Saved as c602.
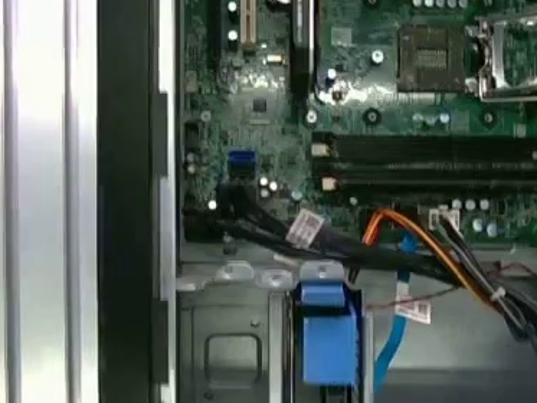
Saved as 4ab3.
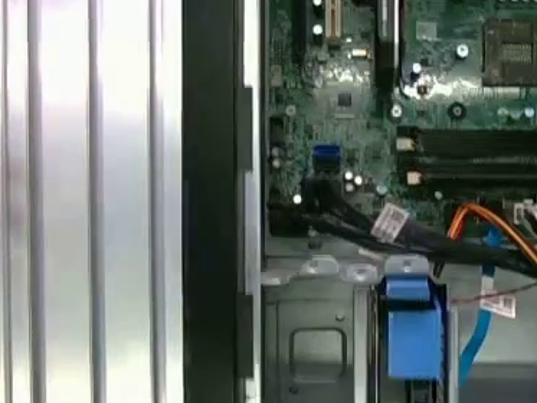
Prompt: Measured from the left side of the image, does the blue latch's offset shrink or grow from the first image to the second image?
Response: Grow.

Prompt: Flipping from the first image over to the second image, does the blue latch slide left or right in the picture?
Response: Right.

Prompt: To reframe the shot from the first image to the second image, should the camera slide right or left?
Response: Left.

